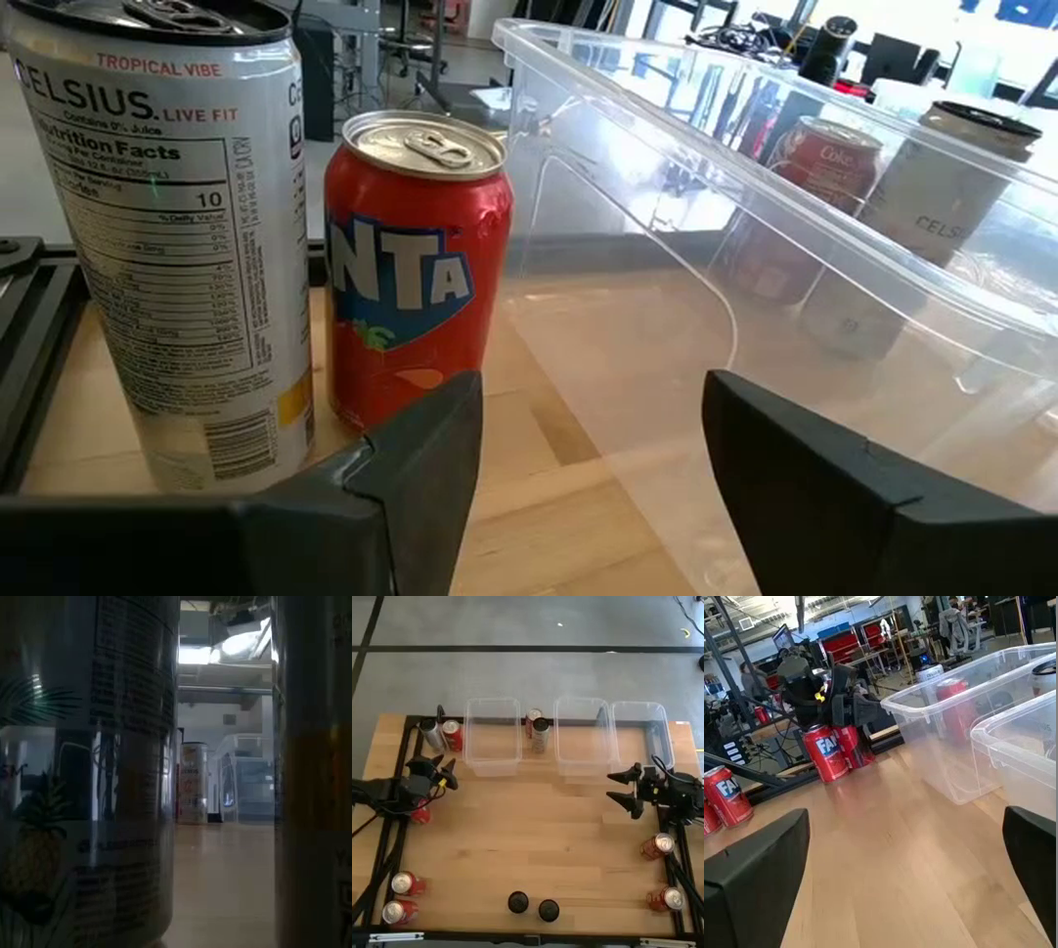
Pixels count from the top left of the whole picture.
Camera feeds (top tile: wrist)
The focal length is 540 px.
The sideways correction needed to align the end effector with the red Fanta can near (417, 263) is 4.7 cm to the left.
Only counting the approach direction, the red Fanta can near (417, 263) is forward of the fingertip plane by 6.5 cm.
